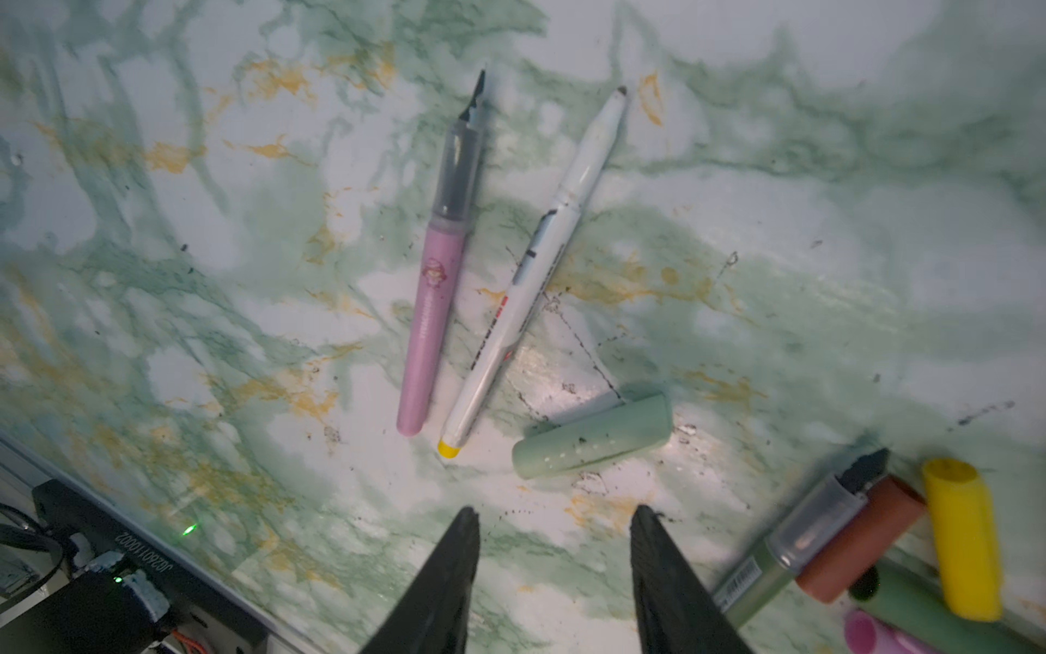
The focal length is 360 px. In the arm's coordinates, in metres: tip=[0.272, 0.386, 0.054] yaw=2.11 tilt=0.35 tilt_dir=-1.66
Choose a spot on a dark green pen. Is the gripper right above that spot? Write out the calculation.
Dark green pen: pixel (759, 578)
Where the gripper would land: (573, 454)
Error right in the picture ~ 0.061 m
Error up in the picture ~ -0.034 m
Picture right, in the arm's axes = (cos(yaw), sin(yaw)) = (cos(2.11), sin(2.11)) = (-0.513, 0.858)
Picture up, in the arm's axes = (-sin(yaw), cos(yaw)) = (-0.858, -0.513)
Move = error right * picture right + error up * picture up = 0.061 * (-0.513, 0.858) + (-0.034) * (-0.858, -0.513) = (-0.002, 0.070) m
New position = tip + move = (0.272, 0.386) + (-0.002, 0.070) = (0.270, 0.456) m
Length of the move = sqrt((-0.002)**2 + 0.070**2) = 0.070 m
Lined up (within 0.02 m)? 0.070 >= 0.02, so no
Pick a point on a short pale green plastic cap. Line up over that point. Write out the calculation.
Short pale green plastic cap: pixel (594, 436)
Where the gripper would land: (573, 454)
Error right in the picture ~ 0.007 m
Error up in the picture ~ 0.008 m
Picture right, in the arm's axes = (cos(yaw), sin(yaw)) = (cos(2.11), sin(2.11)) = (-0.513, 0.858)
Picture up, in the arm's axes = (-sin(yaw), cos(yaw)) = (-0.858, -0.513)
Move = error right * picture right + error up * picture up = 0.007 * (-0.513, 0.858) + 0.008 * (-0.858, -0.513) = (-0.010, 0.002) m
New position = tip + move = (0.272, 0.386) + (-0.010, 0.002) = (0.262, 0.388) m
Length of the move = sqrt((-0.010)**2 + 0.002**2) = 0.010 m
Lined up before the move (within 0.02 m)? 0.010 < 0.02, so yes
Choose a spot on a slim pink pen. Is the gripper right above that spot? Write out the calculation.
Slim pink pen: pixel (436, 306)
Where the gripper would land: (573, 454)
Error right in the picture ~ -0.049 m
Error up in the picture ~ 0.045 m
Picture right, in the arm's axes = (cos(yaw), sin(yaw)) = (cos(2.11), sin(2.11)) = (-0.513, 0.858)
Picture up, in the arm's axes = (-sin(yaw), cos(yaw)) = (-0.858, -0.513)
Move = error right * picture right + error up * picture up = -0.049 * (-0.513, 0.858) + 0.045 * (-0.858, -0.513) = (-0.013, -0.065) m
New position = tip + move = (0.272, 0.386) + (-0.013, -0.065) = (0.259, 0.321) m
Length of the move = sqrt((-0.013)**2 + (-0.065)**2) = 0.066 m
Lined up (within 0.02 m)? 0.066 >= 0.02, so no
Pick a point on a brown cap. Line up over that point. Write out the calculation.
Brown cap: pixel (859, 544)
Where the gripper would land: (573, 454)
Error right in the picture ~ 0.085 m
Error up in the picture ~ -0.014 m
Picture right, in the arm's axes = (cos(yaw), sin(yaw)) = (cos(2.11), sin(2.11)) = (-0.513, 0.858)
Picture up, in the arm's axes = (-sin(yaw), cos(yaw)) = (-0.858, -0.513)
Move = error right * picture right + error up * picture up = 0.085 * (-0.513, 0.858) + (-0.014) * (-0.858, -0.513) = (-0.032, 0.080) m
New position = tip + move = (0.272, 0.386) + (-0.032, 0.080) = (0.240, 0.466) m
Length of the move = sqrt((-0.032)**2 + 0.080**2) = 0.086 m
Lined up before the move (within 0.02 m)? 0.086 >= 0.02, so no
